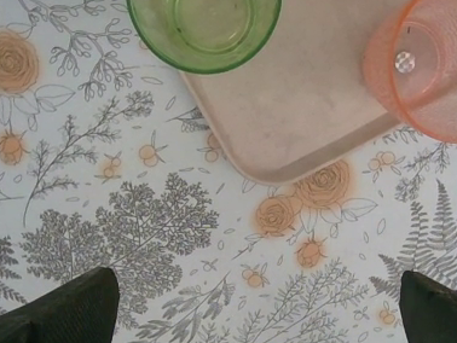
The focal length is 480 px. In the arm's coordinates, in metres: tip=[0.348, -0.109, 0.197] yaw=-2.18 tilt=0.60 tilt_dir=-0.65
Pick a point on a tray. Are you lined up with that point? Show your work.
Tray: at (288, 112)
Where the gripper would land if lowered vertically: (252, 177)
Error right in the picture ≈ 0.023 m
Error up in the picture ≈ 0.043 m
Picture right, in the arm's axes = (cos(yaw), sin(yaw)) = (cos(-2.18), sin(-2.18)) = (-0.572, -0.820)
Picture up, in the arm's axes = (-sin(yaw), cos(yaw)) = (0.820, -0.572)
Move = error right * picture right + error up * picture up = 0.023 * (-0.572, -0.820) + 0.043 * (0.820, -0.572) = (0.022, -0.043) m
New position = tip + move = (0.348, -0.109) + (0.022, -0.043) = (0.370, -0.152) m
Distance to move = sqrt(0.022^2 + (-0.043)^2) = 0.048 m
Lined up (within 0.02 m)? 0.048 >= 0.02, so no
